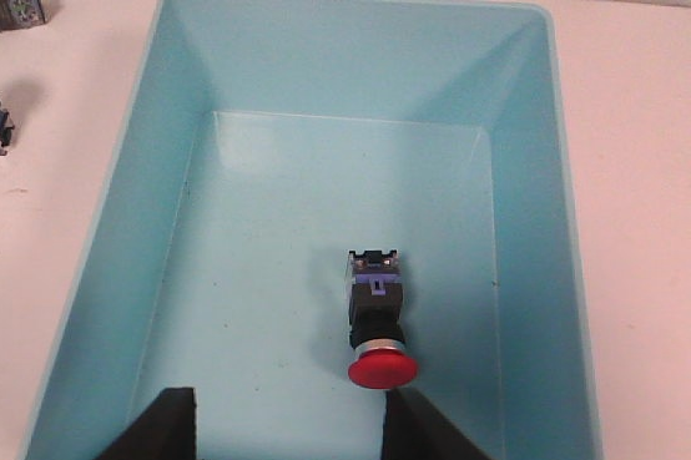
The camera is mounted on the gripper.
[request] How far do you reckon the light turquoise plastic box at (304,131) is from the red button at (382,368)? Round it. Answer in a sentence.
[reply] The real-world distance between the light turquoise plastic box at (304,131) and the red button at (382,368) is approximately 20 cm.
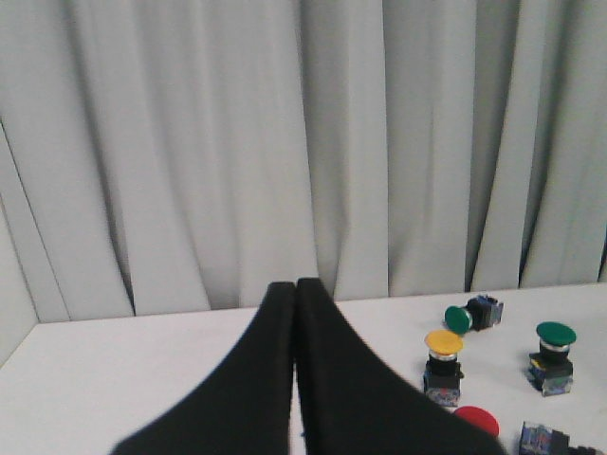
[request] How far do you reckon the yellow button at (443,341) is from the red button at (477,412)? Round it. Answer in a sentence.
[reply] The real-world distance between the yellow button at (443,341) and the red button at (477,412) is approximately 9 cm.
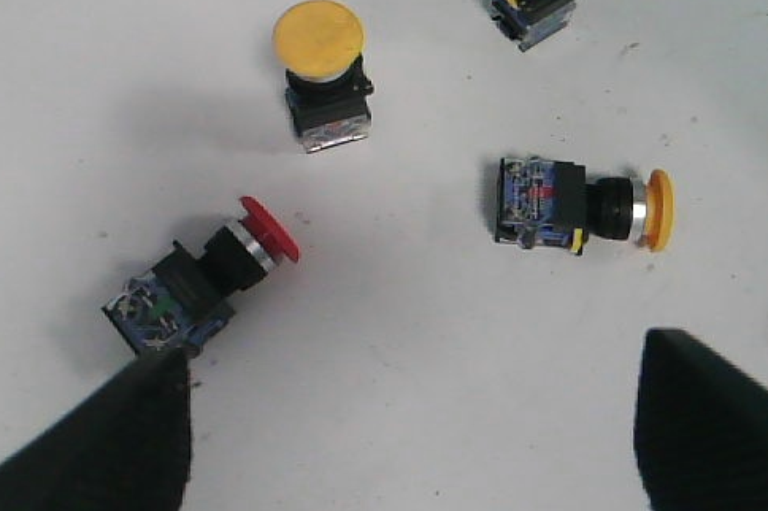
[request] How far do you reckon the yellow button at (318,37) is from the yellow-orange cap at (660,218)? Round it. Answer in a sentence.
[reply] The real-world distance between the yellow button at (318,37) and the yellow-orange cap at (660,218) is approximately 17 cm.
